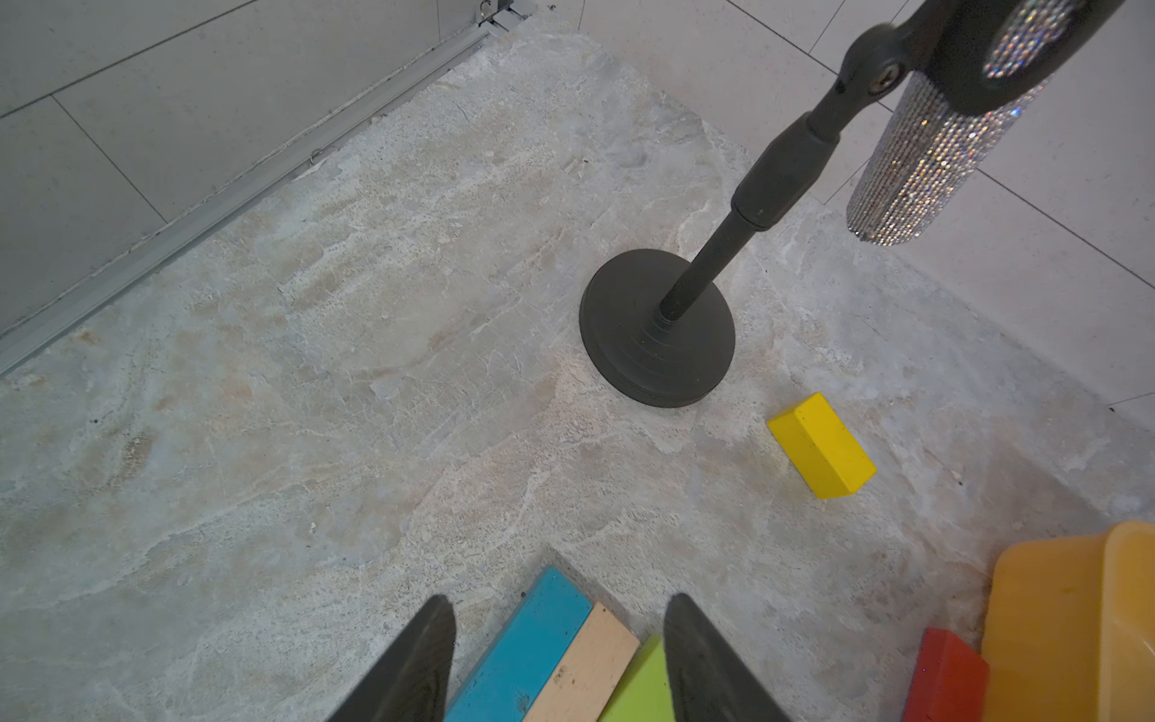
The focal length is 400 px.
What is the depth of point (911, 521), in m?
0.27
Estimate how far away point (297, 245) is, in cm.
25.3
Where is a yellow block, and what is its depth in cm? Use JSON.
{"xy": [832, 462], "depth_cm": 24.6}
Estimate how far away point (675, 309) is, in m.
0.26
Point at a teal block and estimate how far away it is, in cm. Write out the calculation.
Pixel: (507, 680)
Opposite edges: (495, 641), (549, 677)
Apparent size = √((549 − 495)² + (677 − 641)²) = 65 px
True size ≈ 3.0 cm
Distance = focal length × true size ÷ apparent size = 400 × 3.0 ÷ 65 = 18.5 cm
